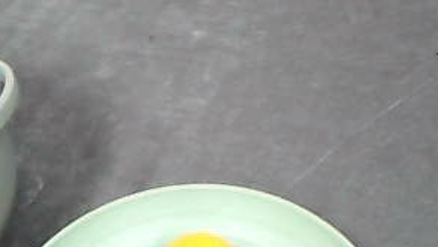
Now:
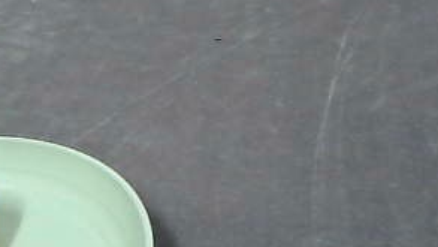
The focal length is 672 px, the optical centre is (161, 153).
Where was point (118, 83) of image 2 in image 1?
[336, 106]
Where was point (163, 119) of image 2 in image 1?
[386, 159]
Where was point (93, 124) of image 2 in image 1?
[315, 160]
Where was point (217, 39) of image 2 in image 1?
out of view
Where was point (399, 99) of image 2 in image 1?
out of view
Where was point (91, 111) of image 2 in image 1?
[312, 142]
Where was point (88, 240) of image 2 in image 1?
out of view
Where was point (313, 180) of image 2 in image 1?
out of view
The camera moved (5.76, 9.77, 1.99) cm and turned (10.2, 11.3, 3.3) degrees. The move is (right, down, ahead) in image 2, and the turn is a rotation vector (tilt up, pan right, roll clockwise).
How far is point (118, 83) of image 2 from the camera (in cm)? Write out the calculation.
Match in image 1: (336, 106)
Lens distortion: small
Corrected for the turn = (336, 106) rotated by (-10.2, -11.3, -3.3) degrees = (200, 220)
Shift in y = 220 - 83 = 137 px
Pixels from centre = 220 - 153 = 67 px
Depth = (focal length · move down - pixels from centre · move ahead) / shift = (672 · 9.77 - 67 · 1.99) / 137 = (6565.44 - 133.33) / 137 = 6432.11 / 137 = 46.9 cm
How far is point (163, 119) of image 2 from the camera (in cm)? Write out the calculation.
Match in image 1: (386, 159)
Lens distortion: small
Corrected for the turn = (386, 159) rotated by (-10.2, -11.3, -3.3) degrees = (251, 268)
Shift in y = 268 - 119 = 149 px
Pixels from centre = 268 - 153 = 115 px
Depth = (focal length · move down - pixels from centre · move ahead) / shift = (672 · 9.77 - 115 · 1.99) / 149 = (6565.44 - 228.85) / 149 = 6336.59 / 149 = 42.5 cm
